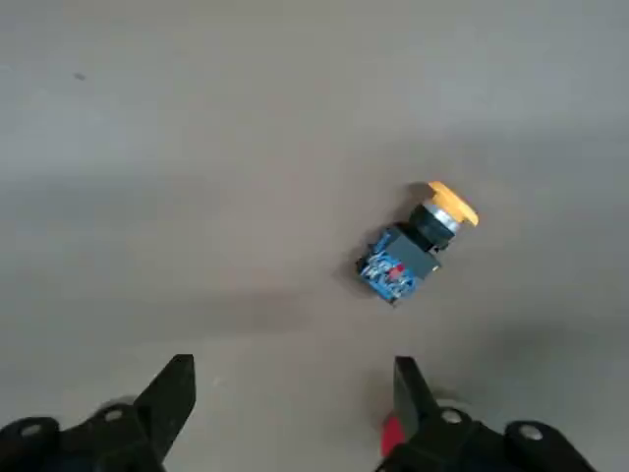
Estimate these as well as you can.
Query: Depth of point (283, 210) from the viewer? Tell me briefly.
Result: Looks like 25.0 cm.
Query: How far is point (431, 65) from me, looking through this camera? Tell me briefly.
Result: It's 22.9 cm away.
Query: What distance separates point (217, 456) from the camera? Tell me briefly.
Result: About 30.0 cm from the camera.
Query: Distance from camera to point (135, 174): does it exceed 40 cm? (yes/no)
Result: no
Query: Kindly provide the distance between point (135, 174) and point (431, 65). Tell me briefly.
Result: Looks like 19.6 cm.
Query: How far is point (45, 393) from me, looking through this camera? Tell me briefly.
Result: Point (45, 393) sits about 28.1 cm away.
